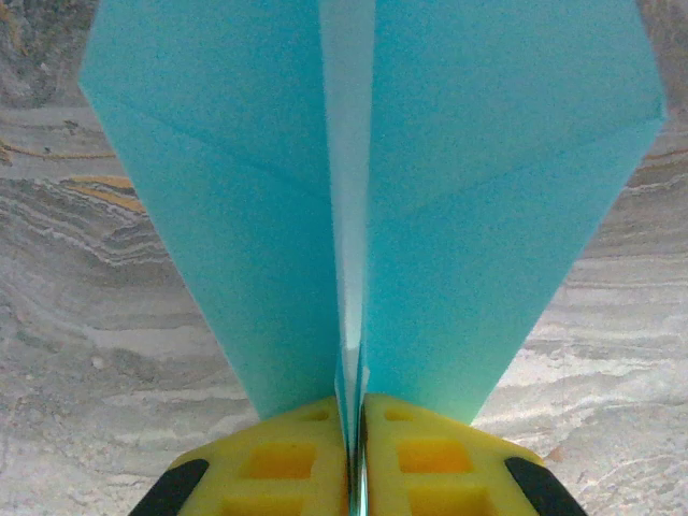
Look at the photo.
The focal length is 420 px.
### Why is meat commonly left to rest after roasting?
Resting helps the meat retain its juices when it is carved.

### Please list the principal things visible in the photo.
Folded blue paper, yellow gripper fingers, marbled surface

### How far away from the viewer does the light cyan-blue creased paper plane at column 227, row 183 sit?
That's 7.2 cm.

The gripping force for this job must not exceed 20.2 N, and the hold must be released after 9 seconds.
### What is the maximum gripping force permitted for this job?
The maximum permitted gripping force is 20.2 N.

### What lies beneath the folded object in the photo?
A grey marbled surface

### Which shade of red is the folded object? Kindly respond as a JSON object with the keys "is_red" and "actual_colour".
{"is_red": false, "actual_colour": "light cyan-blue"}

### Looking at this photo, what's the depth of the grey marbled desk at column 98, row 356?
About 9.2 cm.

